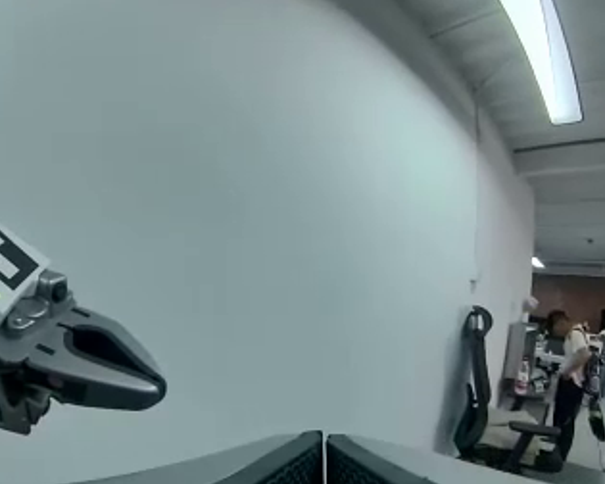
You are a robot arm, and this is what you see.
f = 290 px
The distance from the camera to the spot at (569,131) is 1744 millimetres.
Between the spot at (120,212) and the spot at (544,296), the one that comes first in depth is the spot at (120,212).
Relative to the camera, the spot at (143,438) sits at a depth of 502 millimetres.
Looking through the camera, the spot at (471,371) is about 1556 millimetres away.
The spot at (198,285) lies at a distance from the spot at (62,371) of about 457 millimetres.
